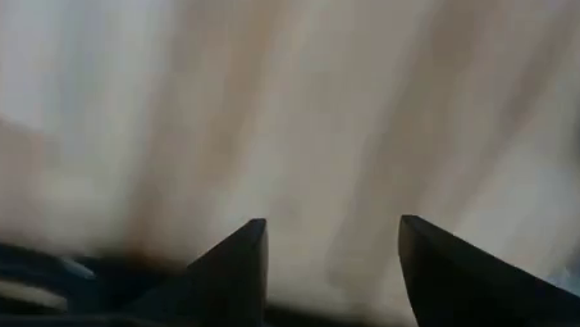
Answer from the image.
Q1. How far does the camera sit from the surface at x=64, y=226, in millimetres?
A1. 331

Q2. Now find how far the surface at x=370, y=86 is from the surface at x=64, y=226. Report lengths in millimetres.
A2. 263

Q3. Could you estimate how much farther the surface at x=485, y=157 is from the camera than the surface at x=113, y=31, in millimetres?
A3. 52

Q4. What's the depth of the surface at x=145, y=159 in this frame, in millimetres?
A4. 313

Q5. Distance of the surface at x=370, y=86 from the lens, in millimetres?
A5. 300

